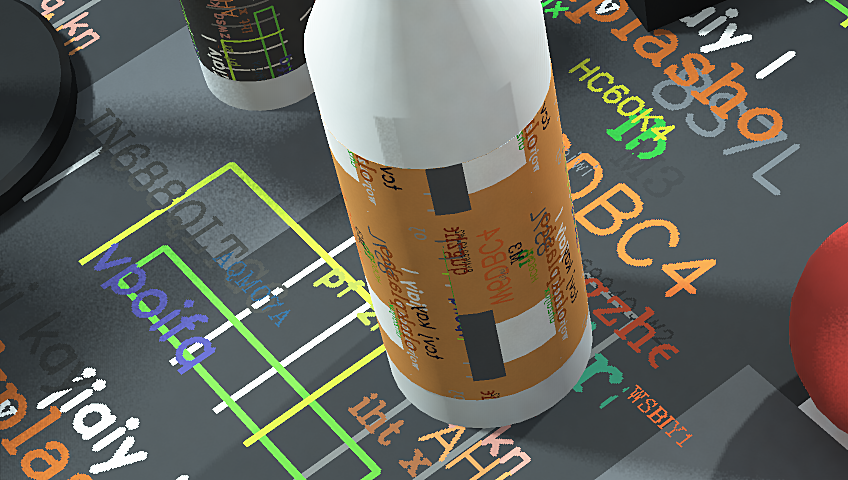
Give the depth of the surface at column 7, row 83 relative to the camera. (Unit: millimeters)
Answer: approximately 788 mm
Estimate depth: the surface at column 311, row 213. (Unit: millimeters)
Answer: approximately 747 mm
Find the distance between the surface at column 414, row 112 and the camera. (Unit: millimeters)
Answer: approximately 572 mm
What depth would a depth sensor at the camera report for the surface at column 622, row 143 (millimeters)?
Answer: approximately 745 mm
